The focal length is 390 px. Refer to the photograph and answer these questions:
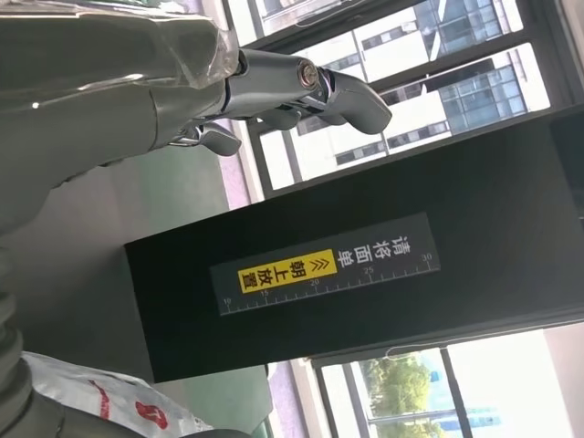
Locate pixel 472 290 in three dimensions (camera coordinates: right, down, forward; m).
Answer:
(0.133, 0.053, 0.291)

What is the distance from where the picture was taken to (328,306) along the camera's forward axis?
1.066 feet

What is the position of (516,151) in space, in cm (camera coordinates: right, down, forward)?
(16.0, -4.8, 28.0)

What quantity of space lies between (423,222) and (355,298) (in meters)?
0.081

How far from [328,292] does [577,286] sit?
6.91 inches

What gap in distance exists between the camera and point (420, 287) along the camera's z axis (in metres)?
0.302

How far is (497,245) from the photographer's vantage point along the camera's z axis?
0.285 m

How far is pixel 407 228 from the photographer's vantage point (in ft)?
1.004

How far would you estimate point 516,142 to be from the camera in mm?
281

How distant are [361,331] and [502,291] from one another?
108 mm

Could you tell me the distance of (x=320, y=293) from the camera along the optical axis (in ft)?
1.072

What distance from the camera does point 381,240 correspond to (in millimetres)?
312

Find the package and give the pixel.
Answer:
(110, 401)

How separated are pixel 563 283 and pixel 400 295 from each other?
4.35 inches

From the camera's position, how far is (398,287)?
0.307 meters
